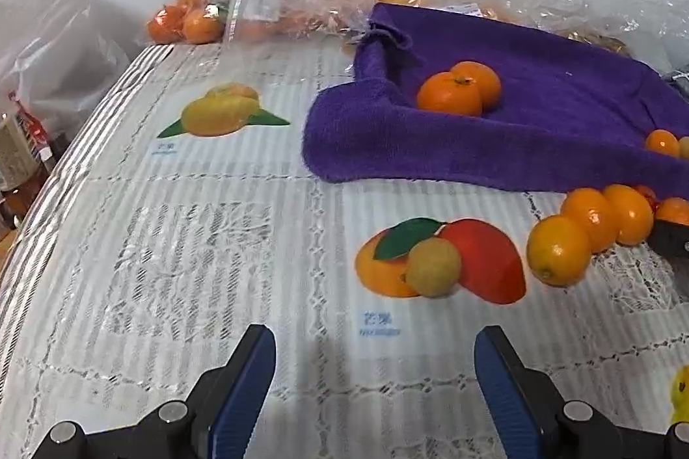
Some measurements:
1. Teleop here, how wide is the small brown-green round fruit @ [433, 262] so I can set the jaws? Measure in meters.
Around 0.023 m across.
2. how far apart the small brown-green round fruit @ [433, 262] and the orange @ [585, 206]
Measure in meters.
0.094 m or so.
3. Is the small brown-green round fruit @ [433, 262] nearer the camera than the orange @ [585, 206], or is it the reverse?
Closer: the small brown-green round fruit
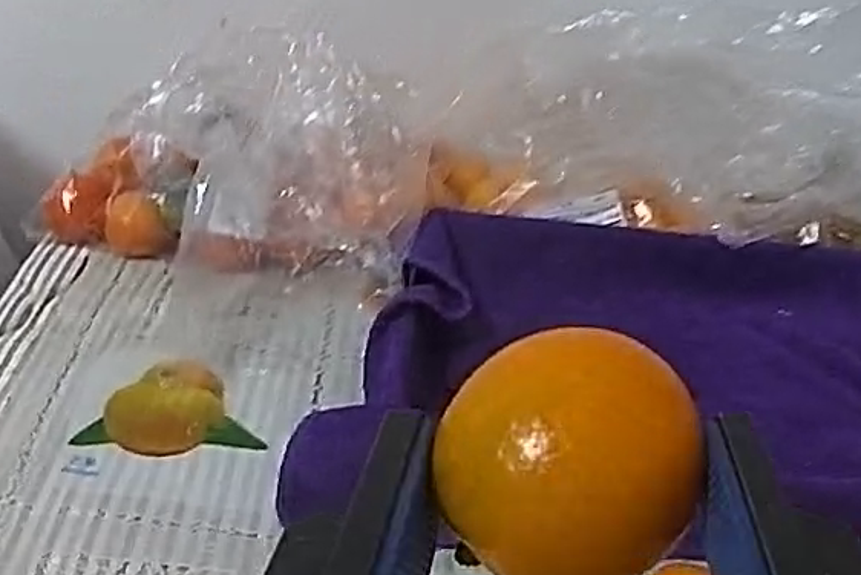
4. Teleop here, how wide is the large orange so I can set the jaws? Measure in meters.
Around 0.033 m across.
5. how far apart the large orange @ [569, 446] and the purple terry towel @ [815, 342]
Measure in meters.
0.423 m or so.
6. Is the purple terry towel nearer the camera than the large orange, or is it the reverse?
Closer: the large orange
